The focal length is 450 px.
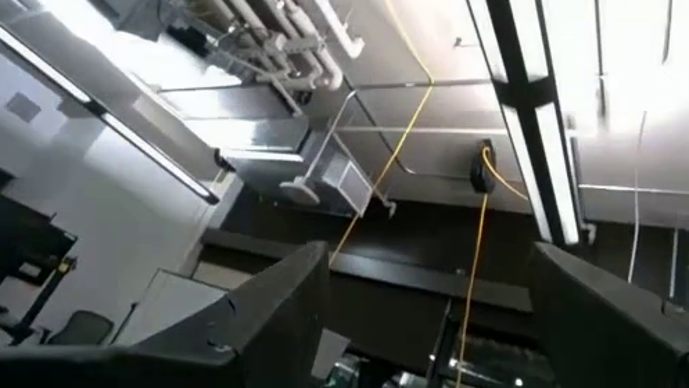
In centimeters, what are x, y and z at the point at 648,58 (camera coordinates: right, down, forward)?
(140.3, -62.6, 192.6)

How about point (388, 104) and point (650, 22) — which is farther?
point (388, 104)

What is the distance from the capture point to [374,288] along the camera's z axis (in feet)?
12.826

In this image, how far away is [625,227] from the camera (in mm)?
3163

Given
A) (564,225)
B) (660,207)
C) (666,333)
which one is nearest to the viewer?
(666,333)

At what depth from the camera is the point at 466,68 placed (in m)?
2.522

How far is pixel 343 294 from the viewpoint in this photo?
4.017m

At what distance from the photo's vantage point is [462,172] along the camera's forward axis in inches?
137.49

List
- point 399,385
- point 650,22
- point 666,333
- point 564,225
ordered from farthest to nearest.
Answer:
1. point 399,385
2. point 564,225
3. point 650,22
4. point 666,333

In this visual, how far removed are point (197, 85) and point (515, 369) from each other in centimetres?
311.6

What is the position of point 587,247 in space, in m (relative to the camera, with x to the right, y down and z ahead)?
(1.823, 0.403, 3.209)

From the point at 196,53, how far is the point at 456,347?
2795 mm

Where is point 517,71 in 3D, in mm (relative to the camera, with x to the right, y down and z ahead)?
(568, -402, 1415)

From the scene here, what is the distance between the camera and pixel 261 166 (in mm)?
4017

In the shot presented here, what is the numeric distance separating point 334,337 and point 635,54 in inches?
107.41

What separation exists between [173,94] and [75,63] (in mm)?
660

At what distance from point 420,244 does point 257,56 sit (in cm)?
205.5

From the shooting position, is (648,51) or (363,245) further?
(363,245)

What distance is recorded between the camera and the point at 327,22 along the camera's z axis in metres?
2.445

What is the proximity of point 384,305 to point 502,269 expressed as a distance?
1.021m

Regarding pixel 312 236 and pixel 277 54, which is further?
pixel 312 236

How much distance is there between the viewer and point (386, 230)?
4156 mm

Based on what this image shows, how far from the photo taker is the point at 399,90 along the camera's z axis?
9.695 feet
